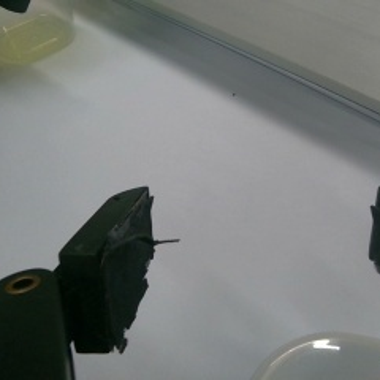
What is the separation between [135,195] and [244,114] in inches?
6.64

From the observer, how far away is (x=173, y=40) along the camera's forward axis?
0.307 meters

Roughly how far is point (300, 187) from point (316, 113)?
0.215ft

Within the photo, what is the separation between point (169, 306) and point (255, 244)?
2.20 inches

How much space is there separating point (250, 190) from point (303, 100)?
0.288 ft

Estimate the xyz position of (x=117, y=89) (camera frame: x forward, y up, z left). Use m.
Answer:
(0.279, 0.079, 0.056)

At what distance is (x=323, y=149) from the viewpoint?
0.715 ft

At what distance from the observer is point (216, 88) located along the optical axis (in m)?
0.265

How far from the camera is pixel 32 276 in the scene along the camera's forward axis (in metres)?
0.071

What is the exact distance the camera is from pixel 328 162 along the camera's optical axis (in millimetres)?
212

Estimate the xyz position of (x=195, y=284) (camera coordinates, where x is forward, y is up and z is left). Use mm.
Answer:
(182, -50, -3)

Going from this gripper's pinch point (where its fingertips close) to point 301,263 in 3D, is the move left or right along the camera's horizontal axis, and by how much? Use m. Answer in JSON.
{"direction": "right", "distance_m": 0.037}

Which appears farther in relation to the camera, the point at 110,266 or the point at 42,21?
the point at 42,21

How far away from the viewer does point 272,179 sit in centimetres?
21.1

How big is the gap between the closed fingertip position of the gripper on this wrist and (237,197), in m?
0.098

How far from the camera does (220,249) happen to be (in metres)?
0.191

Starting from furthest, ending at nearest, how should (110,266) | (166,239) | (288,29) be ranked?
(288,29) > (166,239) > (110,266)

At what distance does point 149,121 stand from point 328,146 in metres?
0.127

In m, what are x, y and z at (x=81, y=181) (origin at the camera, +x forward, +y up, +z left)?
(0.232, 0.006, 0.069)

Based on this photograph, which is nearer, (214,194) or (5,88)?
(214,194)

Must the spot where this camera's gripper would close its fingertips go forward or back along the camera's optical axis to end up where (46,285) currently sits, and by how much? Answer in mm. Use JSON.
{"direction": "back", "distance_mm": 43}

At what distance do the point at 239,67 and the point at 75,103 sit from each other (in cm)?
13.1

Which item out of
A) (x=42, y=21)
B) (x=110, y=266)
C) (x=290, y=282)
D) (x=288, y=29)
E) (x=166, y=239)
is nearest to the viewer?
(x=110, y=266)

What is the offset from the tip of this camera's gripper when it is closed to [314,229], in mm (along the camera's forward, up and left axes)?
(78, -16, -48)

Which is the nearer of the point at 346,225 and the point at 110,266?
the point at 110,266

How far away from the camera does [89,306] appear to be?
71 millimetres

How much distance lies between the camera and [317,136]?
22.4 cm
